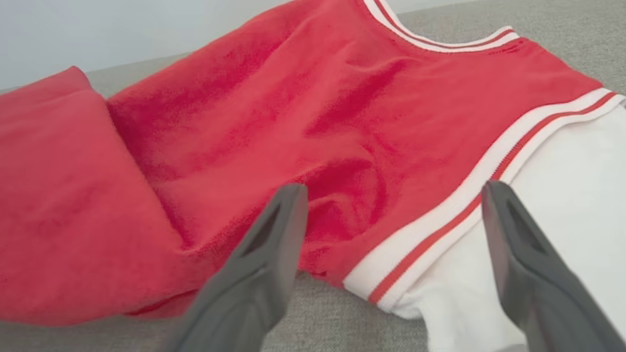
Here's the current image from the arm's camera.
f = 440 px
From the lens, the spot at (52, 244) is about 17.1 centimetres away.
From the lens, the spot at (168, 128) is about 25.4 centimetres away.
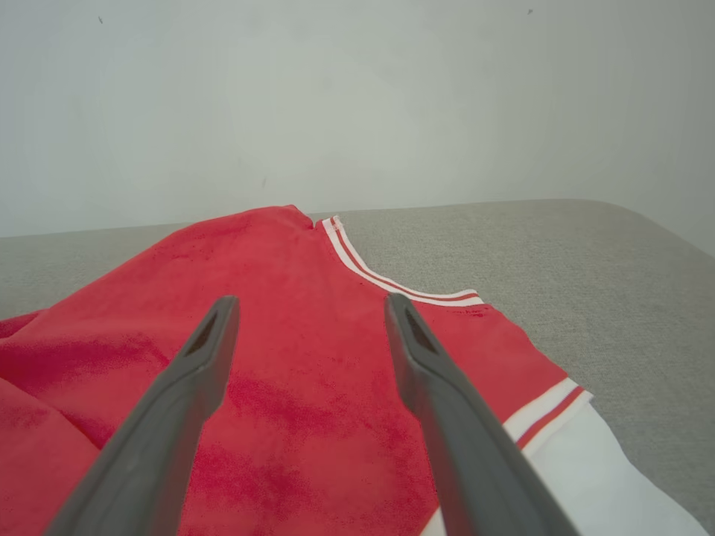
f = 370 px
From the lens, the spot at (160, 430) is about 6.1 centimetres away.
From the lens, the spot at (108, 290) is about 23.3 centimetres away.
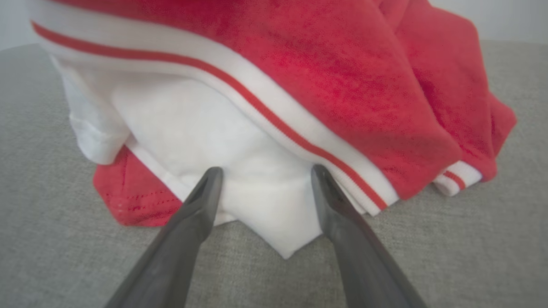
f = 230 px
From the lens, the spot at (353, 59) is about 7.9 centimetres away.
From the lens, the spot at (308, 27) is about 7.7 centimetres away.
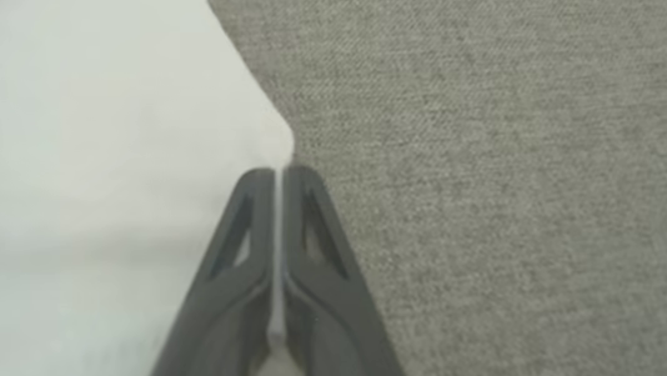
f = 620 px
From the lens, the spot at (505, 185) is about 11.1 centimetres away.
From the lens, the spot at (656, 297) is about 10.3 centimetres away.
